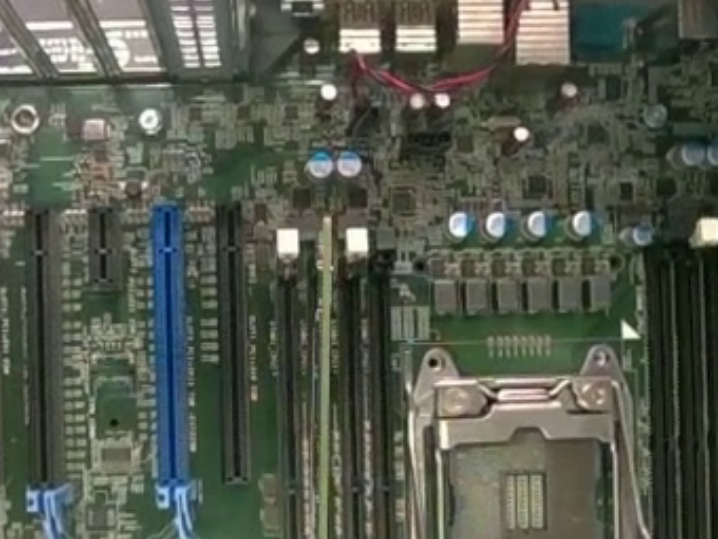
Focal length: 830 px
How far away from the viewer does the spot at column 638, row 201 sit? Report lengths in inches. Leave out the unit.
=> 11.6
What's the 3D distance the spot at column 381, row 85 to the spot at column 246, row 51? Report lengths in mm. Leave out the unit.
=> 48
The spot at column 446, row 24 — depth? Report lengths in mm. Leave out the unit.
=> 273
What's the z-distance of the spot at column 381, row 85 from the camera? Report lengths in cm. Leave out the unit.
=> 28.2
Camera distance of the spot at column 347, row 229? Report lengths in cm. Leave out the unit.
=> 27.9
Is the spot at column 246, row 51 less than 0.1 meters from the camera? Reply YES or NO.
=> NO
